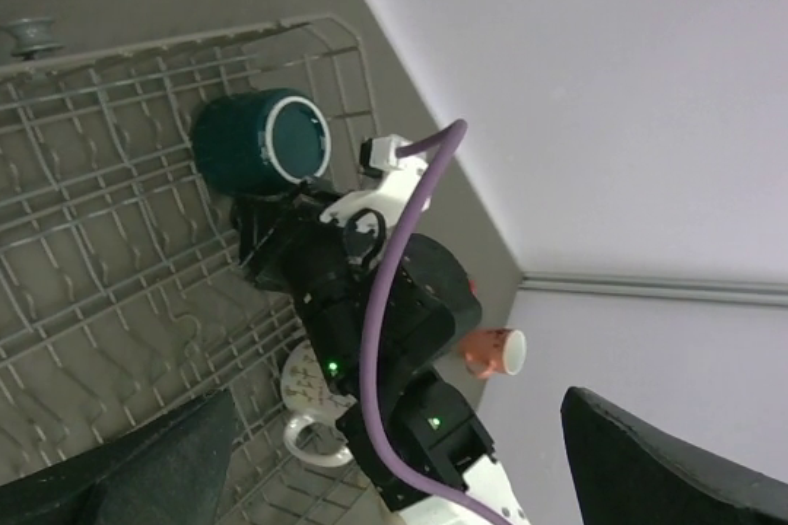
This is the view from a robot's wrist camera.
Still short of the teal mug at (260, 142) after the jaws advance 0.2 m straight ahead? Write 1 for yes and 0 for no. 1
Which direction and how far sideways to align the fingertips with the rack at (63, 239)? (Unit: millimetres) 246 mm to the left, more or less.
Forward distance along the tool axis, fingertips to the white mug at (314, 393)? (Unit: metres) About 0.235 m, forward only.
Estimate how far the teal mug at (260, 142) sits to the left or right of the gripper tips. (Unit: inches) 4.2 in to the left or so.
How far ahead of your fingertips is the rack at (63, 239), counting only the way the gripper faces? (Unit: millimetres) About 235 mm along the axis.
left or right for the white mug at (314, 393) Going by the photo, left.
